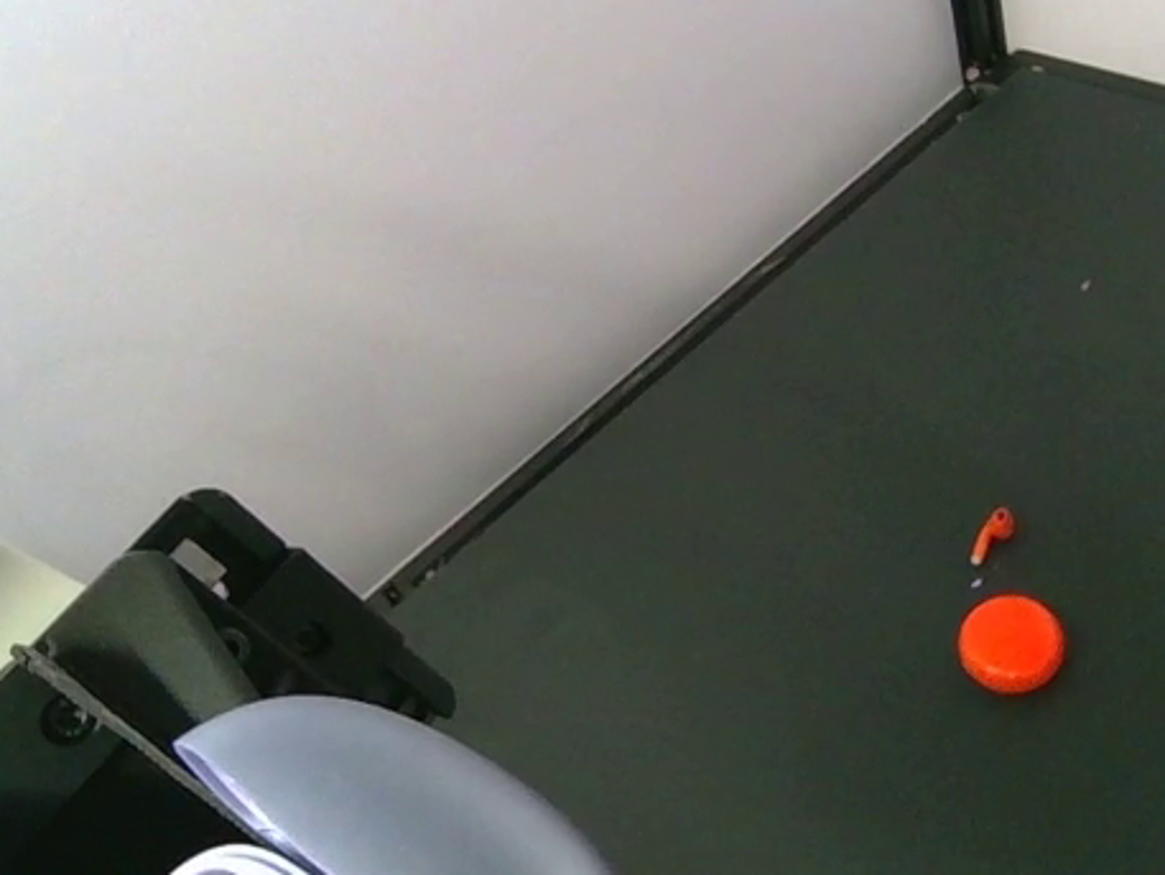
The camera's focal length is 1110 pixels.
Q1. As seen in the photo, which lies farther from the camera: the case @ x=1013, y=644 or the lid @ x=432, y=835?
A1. The case

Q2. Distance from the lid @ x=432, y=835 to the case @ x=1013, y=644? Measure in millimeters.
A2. 473 millimeters

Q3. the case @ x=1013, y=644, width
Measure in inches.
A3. 2.0 inches

